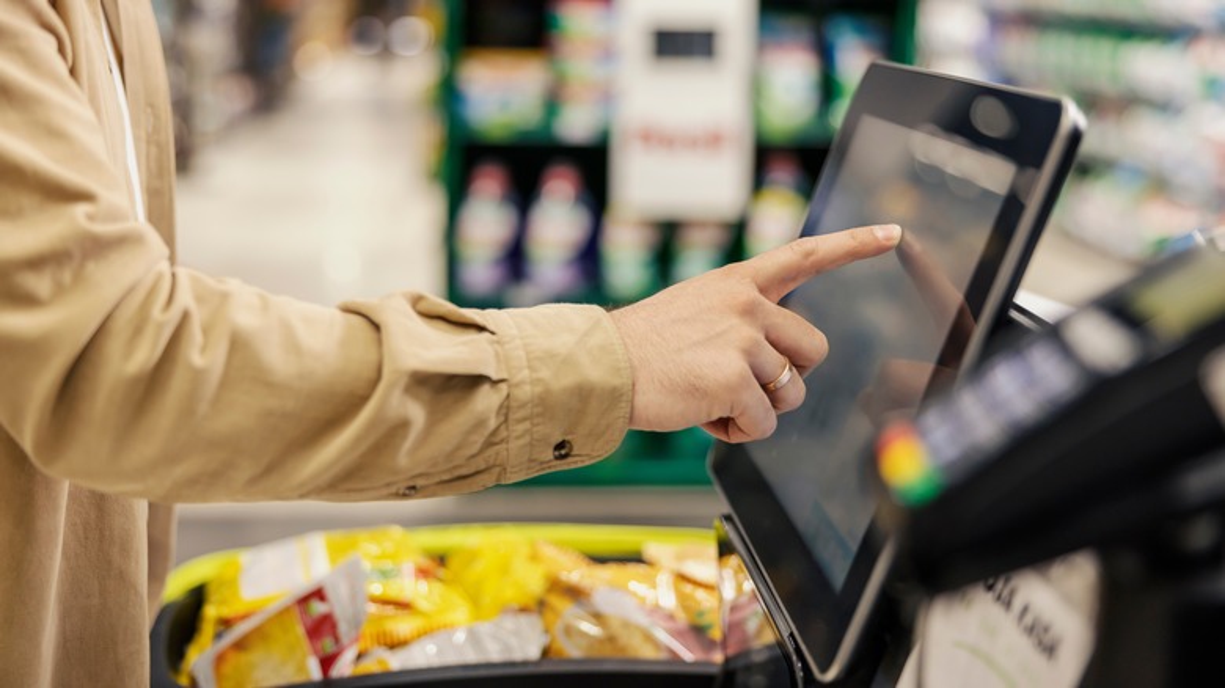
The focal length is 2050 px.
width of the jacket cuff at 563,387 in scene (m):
0.10
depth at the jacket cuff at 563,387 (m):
1.26
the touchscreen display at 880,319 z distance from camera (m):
1.32
